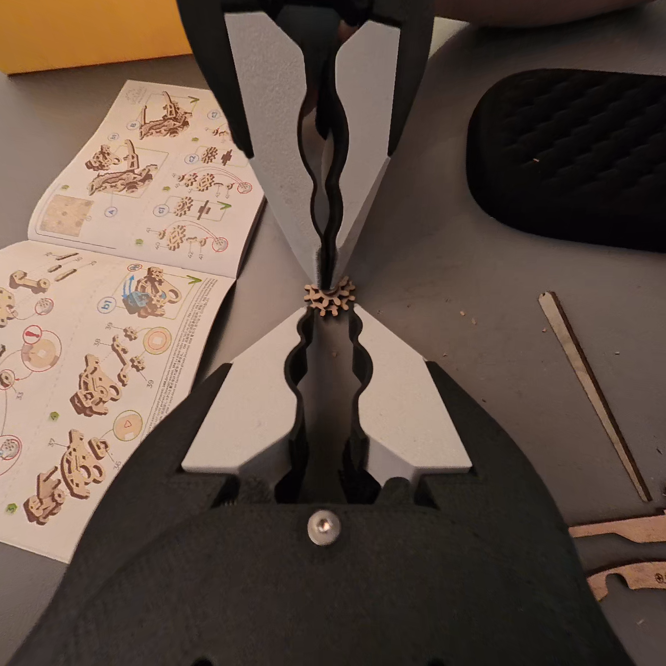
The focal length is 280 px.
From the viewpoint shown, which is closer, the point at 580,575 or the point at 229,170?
the point at 580,575

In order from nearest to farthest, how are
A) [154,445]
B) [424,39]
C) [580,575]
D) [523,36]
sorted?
[580,575] → [154,445] → [424,39] → [523,36]

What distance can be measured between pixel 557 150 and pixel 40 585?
0.348 metres

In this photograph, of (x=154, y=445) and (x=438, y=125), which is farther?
(x=438, y=125)

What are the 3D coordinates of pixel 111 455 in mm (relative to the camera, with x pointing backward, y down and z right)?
(-138, 61, -109)

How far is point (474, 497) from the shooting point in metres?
0.058

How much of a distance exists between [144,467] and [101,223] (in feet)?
0.603

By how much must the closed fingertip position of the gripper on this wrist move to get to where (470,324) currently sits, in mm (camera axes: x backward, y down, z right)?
(-4, 10, 78)

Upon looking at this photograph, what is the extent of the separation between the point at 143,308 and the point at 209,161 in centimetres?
11.5

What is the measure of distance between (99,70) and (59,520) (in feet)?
1.071

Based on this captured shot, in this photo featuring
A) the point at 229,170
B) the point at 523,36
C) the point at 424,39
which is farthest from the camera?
the point at 523,36

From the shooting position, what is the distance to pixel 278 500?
0.428 feet

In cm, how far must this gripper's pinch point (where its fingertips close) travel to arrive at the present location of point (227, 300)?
6.3

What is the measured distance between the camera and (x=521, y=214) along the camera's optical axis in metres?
0.166

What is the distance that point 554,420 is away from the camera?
14.0 cm

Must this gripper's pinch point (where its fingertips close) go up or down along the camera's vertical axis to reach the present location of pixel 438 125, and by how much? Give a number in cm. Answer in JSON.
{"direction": "up", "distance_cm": 13.6}

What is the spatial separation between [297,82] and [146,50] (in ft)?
0.746

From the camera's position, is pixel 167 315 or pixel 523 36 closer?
pixel 167 315

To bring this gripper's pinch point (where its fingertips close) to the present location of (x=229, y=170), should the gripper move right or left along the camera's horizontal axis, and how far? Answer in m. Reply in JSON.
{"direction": "left", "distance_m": 0.071}

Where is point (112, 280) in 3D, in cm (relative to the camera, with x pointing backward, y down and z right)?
(-16.1, -3.0, -12.7)

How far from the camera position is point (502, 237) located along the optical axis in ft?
0.567

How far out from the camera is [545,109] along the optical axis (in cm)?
17.8

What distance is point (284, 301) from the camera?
0.164 m

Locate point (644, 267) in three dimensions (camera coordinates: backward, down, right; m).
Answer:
(-0.164, -0.038, 0.182)

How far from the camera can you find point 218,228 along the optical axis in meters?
0.175

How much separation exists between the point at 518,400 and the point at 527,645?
4.94 inches

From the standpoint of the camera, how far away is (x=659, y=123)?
0.172m
